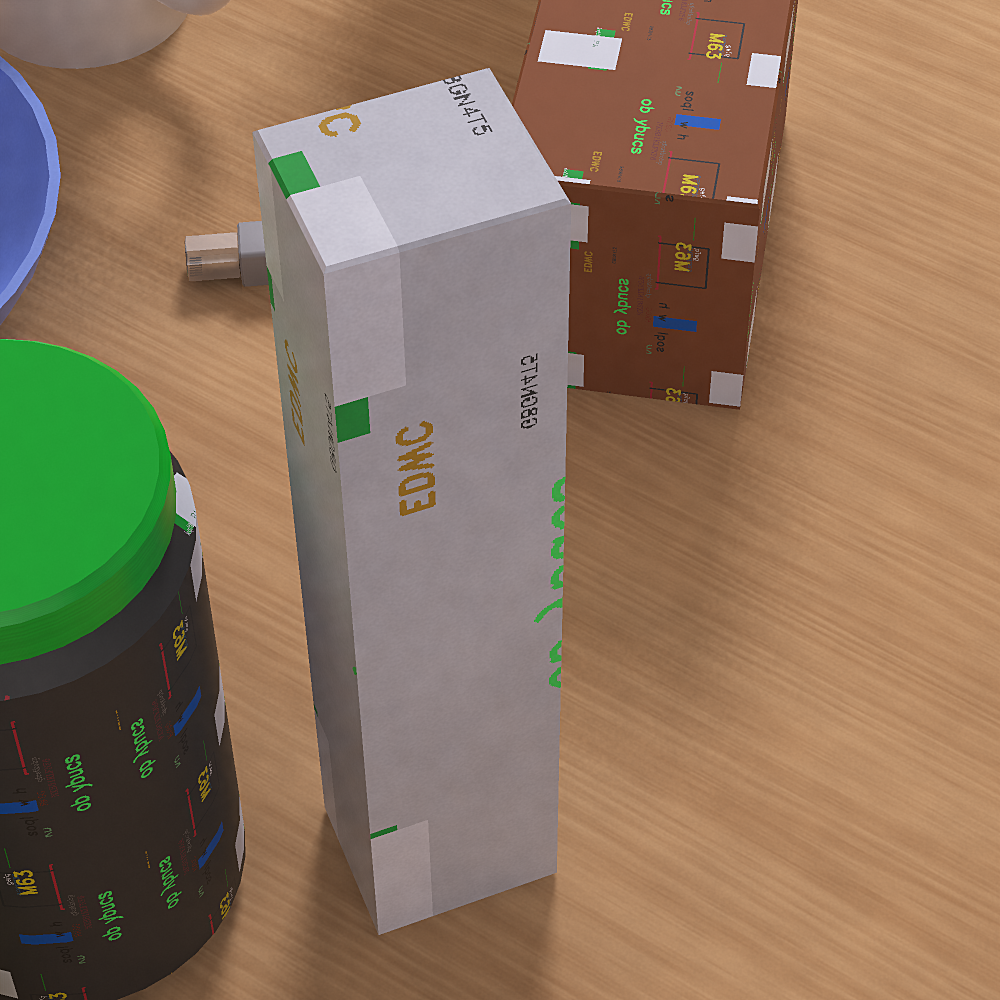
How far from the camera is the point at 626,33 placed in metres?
0.68

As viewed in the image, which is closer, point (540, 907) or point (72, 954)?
point (72, 954)

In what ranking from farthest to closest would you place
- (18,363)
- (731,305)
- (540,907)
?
1. (731,305)
2. (540,907)
3. (18,363)

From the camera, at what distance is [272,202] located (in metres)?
0.45

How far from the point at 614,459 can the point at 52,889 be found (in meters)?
0.21

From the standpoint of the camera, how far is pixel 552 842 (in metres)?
0.59

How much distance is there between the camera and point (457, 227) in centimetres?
43.0

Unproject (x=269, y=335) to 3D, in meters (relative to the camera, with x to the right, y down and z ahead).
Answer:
(-0.064, -0.046, 0.714)

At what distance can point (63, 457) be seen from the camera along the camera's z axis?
0.49 m

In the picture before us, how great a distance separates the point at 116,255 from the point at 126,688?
0.26 m

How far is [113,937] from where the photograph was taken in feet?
1.82

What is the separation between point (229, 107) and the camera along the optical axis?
774mm

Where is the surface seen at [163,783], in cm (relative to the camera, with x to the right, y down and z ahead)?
(-6.9, 5.9, 52.9)

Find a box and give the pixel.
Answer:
(661,181)

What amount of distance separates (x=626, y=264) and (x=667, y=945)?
0.583 ft

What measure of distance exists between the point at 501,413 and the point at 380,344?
0.116ft

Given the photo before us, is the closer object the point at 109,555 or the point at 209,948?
the point at 109,555

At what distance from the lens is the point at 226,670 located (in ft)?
2.10
